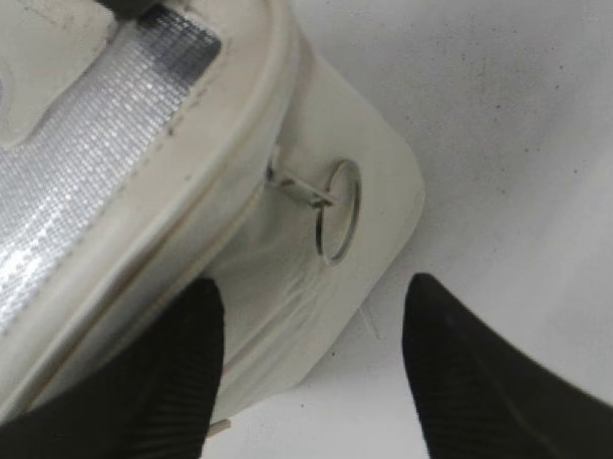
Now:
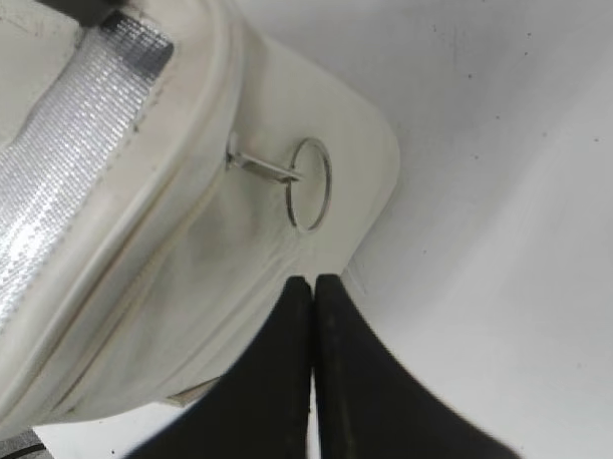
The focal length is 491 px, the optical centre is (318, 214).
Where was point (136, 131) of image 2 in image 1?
[171, 135]
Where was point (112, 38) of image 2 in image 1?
[151, 33]
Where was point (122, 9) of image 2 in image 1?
[166, 1]
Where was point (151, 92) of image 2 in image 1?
[192, 92]
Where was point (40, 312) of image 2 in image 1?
[35, 336]
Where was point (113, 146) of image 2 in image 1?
[142, 151]
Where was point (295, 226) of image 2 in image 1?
[321, 255]
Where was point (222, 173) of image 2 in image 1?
[260, 190]
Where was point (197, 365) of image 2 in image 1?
hidden
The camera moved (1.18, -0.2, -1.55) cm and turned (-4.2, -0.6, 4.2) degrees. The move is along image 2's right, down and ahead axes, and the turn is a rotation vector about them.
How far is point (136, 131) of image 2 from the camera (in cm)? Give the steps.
Same point in image 1: (171, 135)
Lens distortion: small
With the camera's turn undone = (171, 135) rotated by (4.2, 0.6, -4.2) degrees = (168, 109)
Shift in x = 168 - 136 = 32 px
Pixels from centre = 168 - 318 = -150 px
Depth = (focal length * move right - pixels from centre * move ahead) / shift = (491 * 1.18 - (-150) * (-1.55)) / 32 = (579.38 - 232.5) / 32 = 346.88 / 32 = 10.8 cm
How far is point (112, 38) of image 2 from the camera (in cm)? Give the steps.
Same point in image 1: (151, 33)
Lens distortion: small
With the camera's turn undone = (151, 33) rotated by (4.2, 0.6, -4.2) degrees = (137, 5)
Shift in y = 5 - 38 = -33 px
Pixels from centre = 5 - 214 = -209 px
Depth = (focal length * move down - pixels from centre * move ahead) / shift = (491 * (-0.2) - (-209) * (-1.55)) / (-33) = (-98.2 - 323.95) / (-33) = -422.15 / (-33) = 12.8 cm
